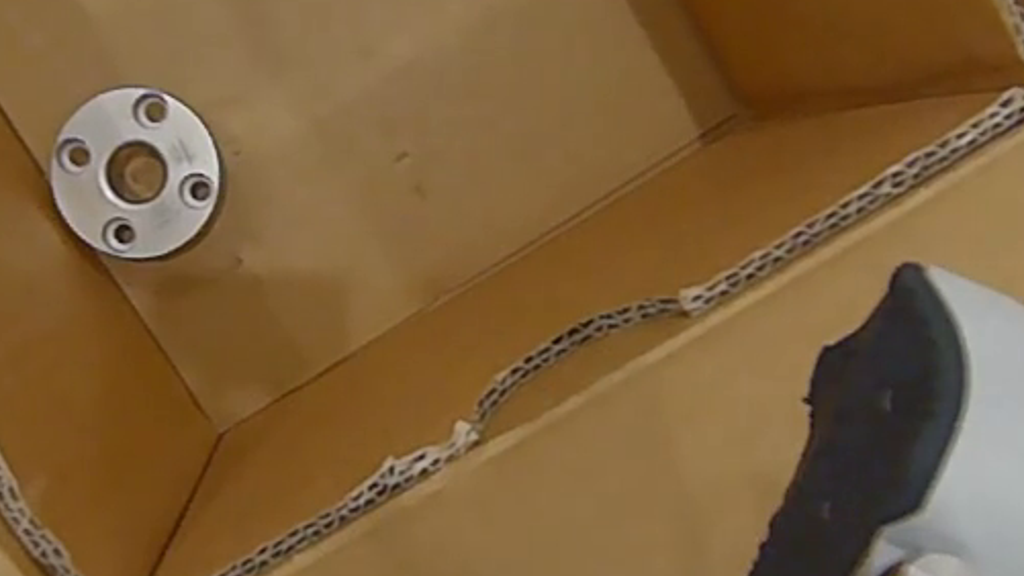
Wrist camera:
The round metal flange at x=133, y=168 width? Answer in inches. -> approx. 2.2 inches
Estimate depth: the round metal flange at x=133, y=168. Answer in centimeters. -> approx. 32.8 centimeters
